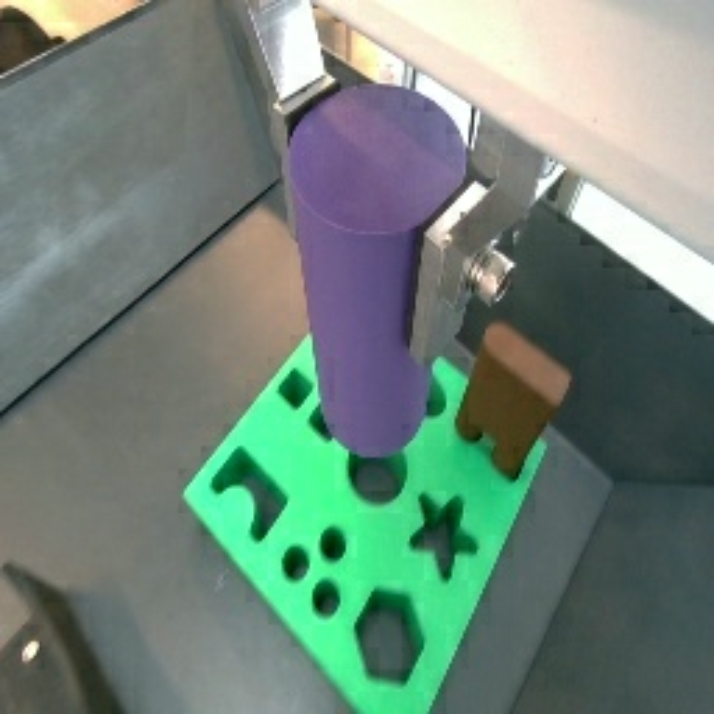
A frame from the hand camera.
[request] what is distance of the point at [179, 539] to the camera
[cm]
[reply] 40.1 centimetres
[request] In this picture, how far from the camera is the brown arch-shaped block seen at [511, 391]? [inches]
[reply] 12.5 inches
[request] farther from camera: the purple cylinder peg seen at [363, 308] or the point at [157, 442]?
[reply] the point at [157, 442]
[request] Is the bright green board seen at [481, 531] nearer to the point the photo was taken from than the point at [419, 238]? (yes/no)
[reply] no
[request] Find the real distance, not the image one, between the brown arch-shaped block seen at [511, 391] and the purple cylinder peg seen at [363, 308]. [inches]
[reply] 8.9 inches
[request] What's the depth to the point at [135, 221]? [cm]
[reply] 51.0 centimetres
